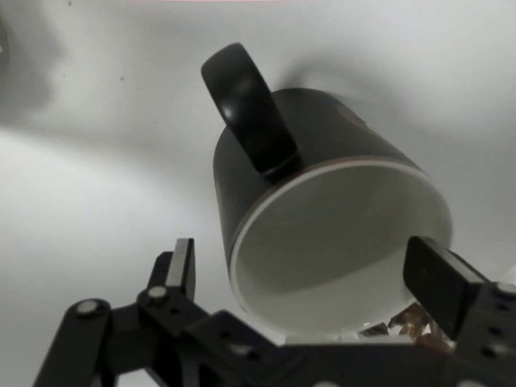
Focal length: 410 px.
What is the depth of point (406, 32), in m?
0.202
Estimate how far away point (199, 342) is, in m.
0.089
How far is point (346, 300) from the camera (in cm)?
19.1
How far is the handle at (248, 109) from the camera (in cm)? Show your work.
Actual size ≈ 1.6 cm
Endpoints: (225, 122), (272, 97)
Size in pixels = √((272 - 225)² + (122 - 97)²) = 53 px
Distance from the camera = focal length × actual size / size in pixels = 410 × 1.6 / 53 = 12.4 cm
